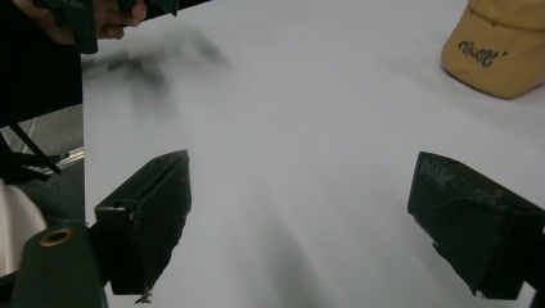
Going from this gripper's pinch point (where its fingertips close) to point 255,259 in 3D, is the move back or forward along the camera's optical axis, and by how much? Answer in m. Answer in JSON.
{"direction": "forward", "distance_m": 0.056}

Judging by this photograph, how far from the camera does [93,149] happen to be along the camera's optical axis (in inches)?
10.53

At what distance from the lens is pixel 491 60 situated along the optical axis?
8.55 inches

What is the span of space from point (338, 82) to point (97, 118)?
0.261 metres

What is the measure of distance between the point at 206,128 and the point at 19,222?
0.518 feet

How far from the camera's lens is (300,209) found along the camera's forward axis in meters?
0.187

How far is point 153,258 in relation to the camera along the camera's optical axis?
0.070 m

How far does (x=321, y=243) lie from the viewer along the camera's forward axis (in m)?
0.169

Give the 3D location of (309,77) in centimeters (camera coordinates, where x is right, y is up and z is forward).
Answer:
(3.9, 8.0, 29.4)

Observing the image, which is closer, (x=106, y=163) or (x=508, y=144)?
(x=508, y=144)

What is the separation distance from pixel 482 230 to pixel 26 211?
0.958ft

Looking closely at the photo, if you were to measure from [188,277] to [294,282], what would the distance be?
64 mm

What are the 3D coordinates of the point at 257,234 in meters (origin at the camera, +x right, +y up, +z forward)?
(-0.009, -0.052, 0.180)

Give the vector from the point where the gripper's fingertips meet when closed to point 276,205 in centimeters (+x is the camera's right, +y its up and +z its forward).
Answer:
(-0.5, -2.9, 8.0)

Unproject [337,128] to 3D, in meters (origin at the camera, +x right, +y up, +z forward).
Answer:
(0.055, 0.021, 0.235)

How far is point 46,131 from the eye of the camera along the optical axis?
1.407m

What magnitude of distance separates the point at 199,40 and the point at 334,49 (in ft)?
0.653

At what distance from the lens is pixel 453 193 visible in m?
0.077

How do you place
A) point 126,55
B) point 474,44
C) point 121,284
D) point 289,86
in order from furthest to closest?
point 126,55
point 289,86
point 474,44
point 121,284

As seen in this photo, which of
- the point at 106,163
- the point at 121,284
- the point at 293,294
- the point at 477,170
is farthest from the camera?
the point at 106,163

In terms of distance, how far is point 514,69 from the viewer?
21.0 cm

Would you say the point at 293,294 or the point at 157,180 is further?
the point at 293,294

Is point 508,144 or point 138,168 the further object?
point 138,168

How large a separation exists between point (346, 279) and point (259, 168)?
10.1cm

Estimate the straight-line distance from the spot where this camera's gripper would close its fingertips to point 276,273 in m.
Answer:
0.080

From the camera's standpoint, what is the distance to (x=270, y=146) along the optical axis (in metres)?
0.232

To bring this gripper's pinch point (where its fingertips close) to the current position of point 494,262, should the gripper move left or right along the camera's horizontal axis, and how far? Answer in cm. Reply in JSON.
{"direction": "right", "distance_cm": 4.3}
